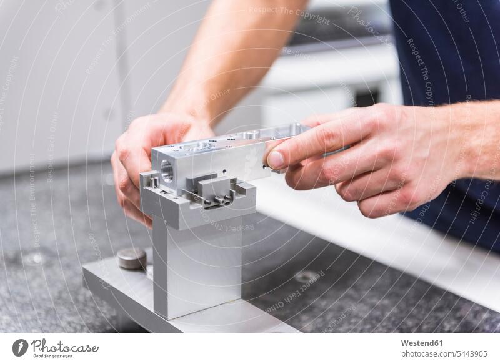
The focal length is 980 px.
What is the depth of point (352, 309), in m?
0.789
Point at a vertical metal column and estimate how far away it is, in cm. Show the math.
Position in the image: (196, 266)
Endpoints: (155, 311), (241, 217)
Size in the image = sqrt((241 - 155)**2 + (311 - 217)**2) = 127 px
Physical size ~ 9.6 cm
Distance from the camera = focal length * physical size / size in the image = 980 * 9.6 / 127 = 74.1 cm
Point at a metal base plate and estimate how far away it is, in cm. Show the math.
Position in the image: (142, 310)
Endpoints: (84, 280), (298, 331)
Size in the image = sqrt((298 - 84)**2 + (331 - 280)**2) = 220 px
Physical size ~ 17.2 cm
Distance from the camera = focal length * physical size / size in the image = 980 * 17.2 / 220 = 76.6 cm
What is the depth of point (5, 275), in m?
0.864
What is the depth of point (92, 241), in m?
0.953
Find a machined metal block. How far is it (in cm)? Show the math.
Position in the image: (219, 157)
Endpoints: (154, 169), (309, 128)
Size in the image = sqrt((309 - 154)**2 + (169 - 128)**2) = 160 px
Physical size ~ 11.4 cm
Distance from the camera = focal length * physical size / size in the image = 980 * 11.4 / 160 = 69.8 cm
